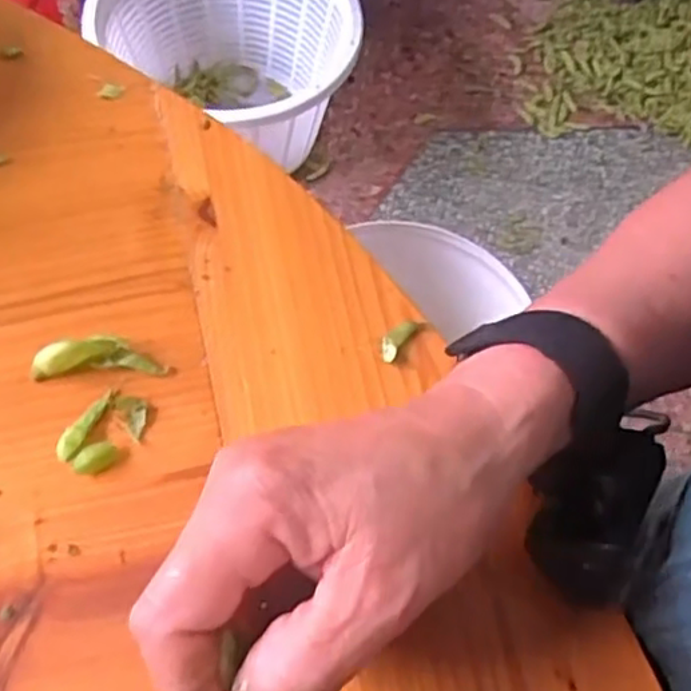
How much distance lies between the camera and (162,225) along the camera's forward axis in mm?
365

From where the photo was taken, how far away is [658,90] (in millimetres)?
1514

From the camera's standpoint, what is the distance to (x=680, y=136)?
58.52 inches

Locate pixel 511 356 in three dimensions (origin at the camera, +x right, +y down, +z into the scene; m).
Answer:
(0.054, 0.004, 0.260)

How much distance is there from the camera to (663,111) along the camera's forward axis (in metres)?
1.500

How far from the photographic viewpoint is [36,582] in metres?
0.287

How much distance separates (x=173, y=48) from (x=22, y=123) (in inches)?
41.54

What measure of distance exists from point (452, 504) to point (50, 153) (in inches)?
10.63

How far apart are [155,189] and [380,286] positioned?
0.116 meters

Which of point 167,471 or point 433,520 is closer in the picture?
point 433,520

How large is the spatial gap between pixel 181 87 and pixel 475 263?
784 mm

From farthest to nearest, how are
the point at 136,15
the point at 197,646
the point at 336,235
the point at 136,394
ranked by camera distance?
1. the point at 136,15
2. the point at 336,235
3. the point at 136,394
4. the point at 197,646

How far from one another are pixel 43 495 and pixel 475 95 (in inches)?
52.18

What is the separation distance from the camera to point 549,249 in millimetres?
1323

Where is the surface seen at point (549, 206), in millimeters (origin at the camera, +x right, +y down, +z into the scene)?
(349, -237, 1367)

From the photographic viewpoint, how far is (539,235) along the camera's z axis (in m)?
1.336

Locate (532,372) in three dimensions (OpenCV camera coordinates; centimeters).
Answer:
(6.0, 0.9, 25.5)

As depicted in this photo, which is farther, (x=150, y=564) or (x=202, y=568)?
(x=150, y=564)

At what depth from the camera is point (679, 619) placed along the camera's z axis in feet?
0.864

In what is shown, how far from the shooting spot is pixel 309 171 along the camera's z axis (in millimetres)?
1336

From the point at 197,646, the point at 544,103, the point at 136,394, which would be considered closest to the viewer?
the point at 197,646

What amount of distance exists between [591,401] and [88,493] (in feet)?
0.624

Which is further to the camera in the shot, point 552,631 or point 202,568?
point 552,631
